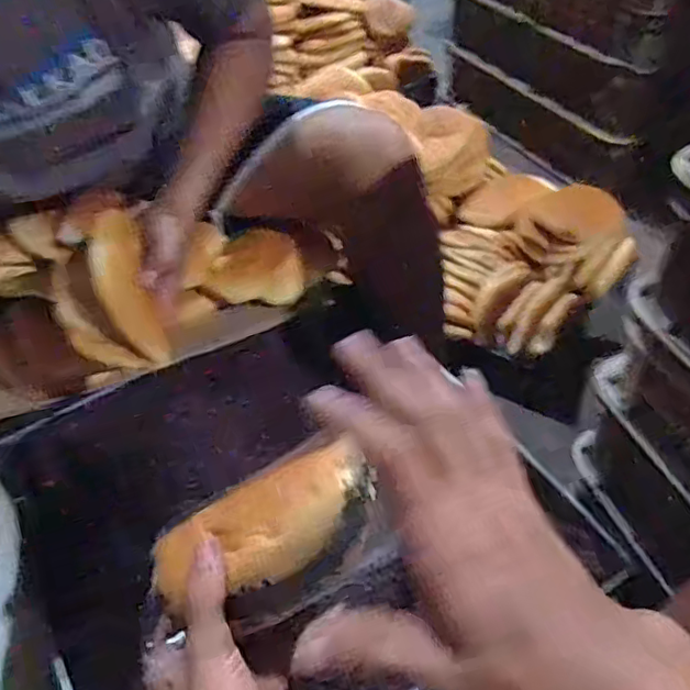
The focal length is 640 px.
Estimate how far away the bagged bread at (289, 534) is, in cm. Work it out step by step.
Edges: (159, 618), (376, 480)
Actual size ≈ 14.8 cm
Size in the image = √((376 - 159)² + (618 - 480)²) = 257 px
Distance from the camera = focal length × actual size / size in the image = 640 × 14.8 / 257 = 36.9 cm
